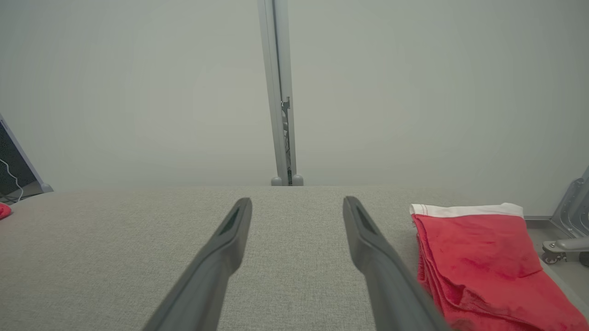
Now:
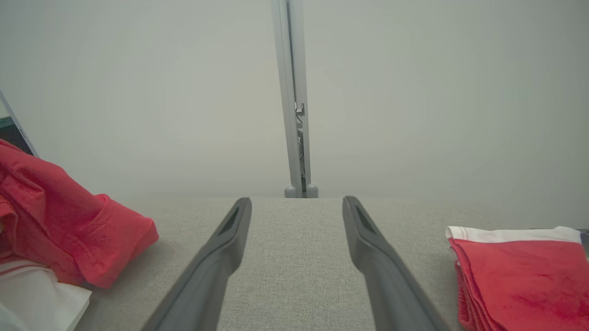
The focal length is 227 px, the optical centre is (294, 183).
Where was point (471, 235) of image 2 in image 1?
[431, 211]
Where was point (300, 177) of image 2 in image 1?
[286, 169]
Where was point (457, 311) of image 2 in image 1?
[417, 274]
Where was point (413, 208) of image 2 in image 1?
[387, 194]
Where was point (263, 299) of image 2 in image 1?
[250, 270]
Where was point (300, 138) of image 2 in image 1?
[286, 131]
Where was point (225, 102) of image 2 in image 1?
[213, 95]
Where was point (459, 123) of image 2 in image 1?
[433, 118]
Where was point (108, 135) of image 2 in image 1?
[94, 126]
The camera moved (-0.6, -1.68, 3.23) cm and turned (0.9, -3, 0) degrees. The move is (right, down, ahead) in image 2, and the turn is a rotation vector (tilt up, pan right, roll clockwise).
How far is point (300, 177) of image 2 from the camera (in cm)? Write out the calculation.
Match in image 1: (286, 169)
Lens distortion: small
Corrected for the turn = (286, 169) rotated by (-0.9, 3, 0) degrees = (298, 173)
Parallax in y = 173 - 177 = -4 px, too small to triangulate
Depth by eye ≈ 74.4 cm
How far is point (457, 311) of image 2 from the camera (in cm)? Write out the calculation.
Match in image 1: (417, 274)
Lens distortion: small
Corrected for the turn = (417, 274) rotated by (-0.9, 3, 0) degrees = (434, 281)
Parallax in y = 281 - 311 = -30 px
Pixels from centre = 281 - 183 = 98 px
Depth = (focal length · move down - pixels from centre · move ahead) / parallax = (227 · (-1.68) - 98 · 3.23) / (-30) = (-381.36 - 316.54) / (-30) = -697.9 / (-30) = 23.3 cm
